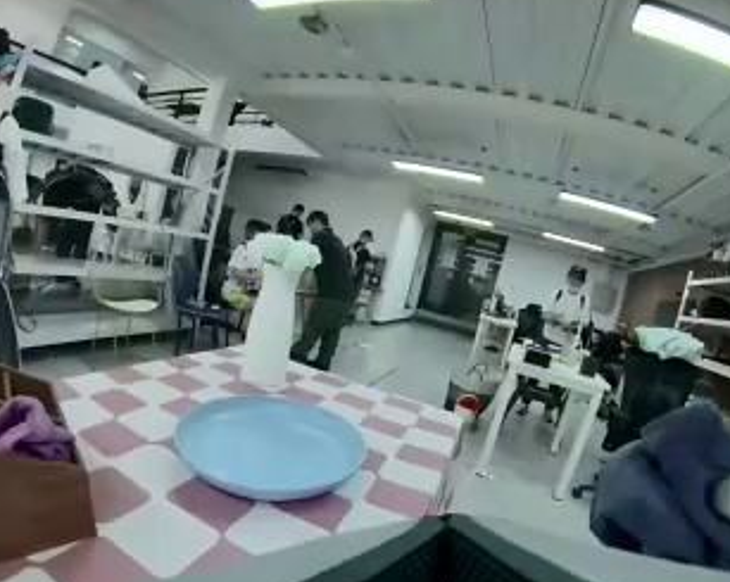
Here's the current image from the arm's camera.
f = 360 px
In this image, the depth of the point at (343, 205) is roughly 5476 mm.
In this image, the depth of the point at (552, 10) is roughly 1753 mm.
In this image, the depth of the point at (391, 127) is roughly 4188 mm.
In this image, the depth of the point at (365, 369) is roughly 3600 mm.
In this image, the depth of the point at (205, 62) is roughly 3278 mm.
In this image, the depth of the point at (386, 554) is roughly 74 mm.
